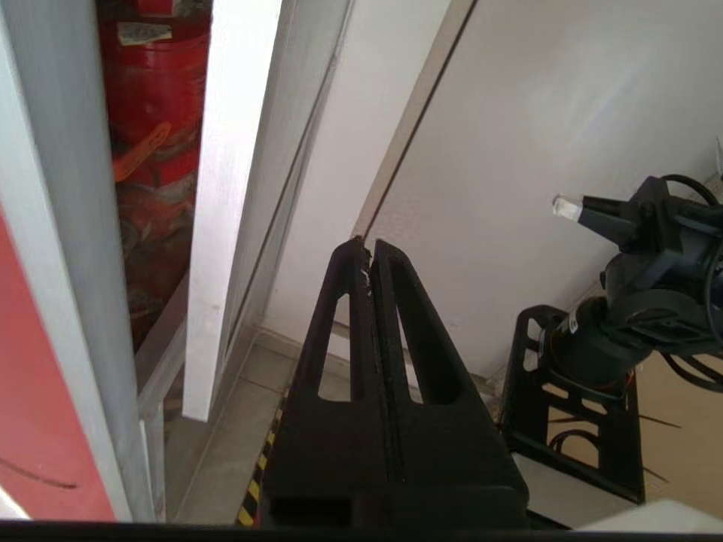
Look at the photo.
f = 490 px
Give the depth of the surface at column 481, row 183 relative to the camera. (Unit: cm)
roughly 104.4 cm
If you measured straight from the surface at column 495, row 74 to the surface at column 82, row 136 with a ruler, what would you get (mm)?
roughly 835 mm
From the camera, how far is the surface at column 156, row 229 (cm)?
roughly 44.2 cm
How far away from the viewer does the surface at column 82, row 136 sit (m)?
roughly 0.179 m
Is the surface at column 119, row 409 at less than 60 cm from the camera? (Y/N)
Y
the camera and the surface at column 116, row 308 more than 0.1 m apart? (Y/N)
Y
